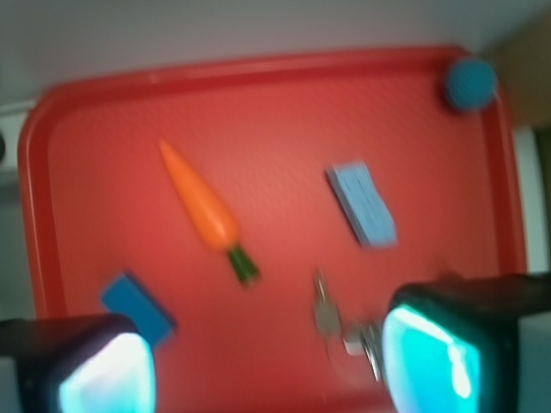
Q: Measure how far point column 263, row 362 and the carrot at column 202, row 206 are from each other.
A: 0.137 metres
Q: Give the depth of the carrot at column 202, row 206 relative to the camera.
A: 0.245 metres
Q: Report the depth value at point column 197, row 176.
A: 0.252 metres
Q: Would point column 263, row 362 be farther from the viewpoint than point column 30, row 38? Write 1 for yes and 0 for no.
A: 1
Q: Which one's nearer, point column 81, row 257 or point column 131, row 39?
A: point column 131, row 39
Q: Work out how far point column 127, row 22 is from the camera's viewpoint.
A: 0.194 metres
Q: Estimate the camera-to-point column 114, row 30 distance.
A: 0.199 metres
